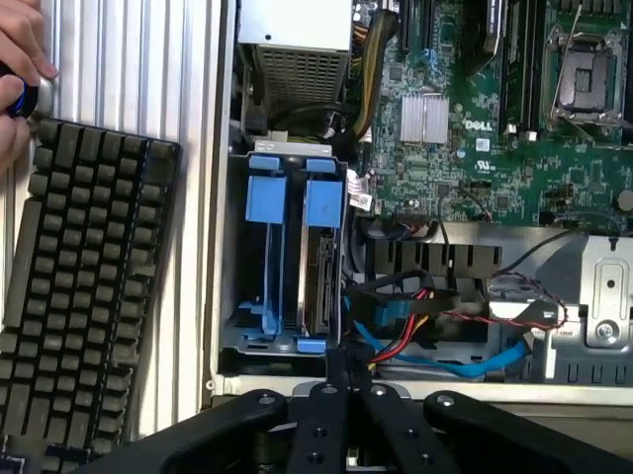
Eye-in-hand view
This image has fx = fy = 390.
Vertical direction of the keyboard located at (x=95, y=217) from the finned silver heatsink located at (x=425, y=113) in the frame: down
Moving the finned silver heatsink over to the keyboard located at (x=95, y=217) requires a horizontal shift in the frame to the left.
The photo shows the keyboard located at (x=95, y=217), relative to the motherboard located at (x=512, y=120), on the left.
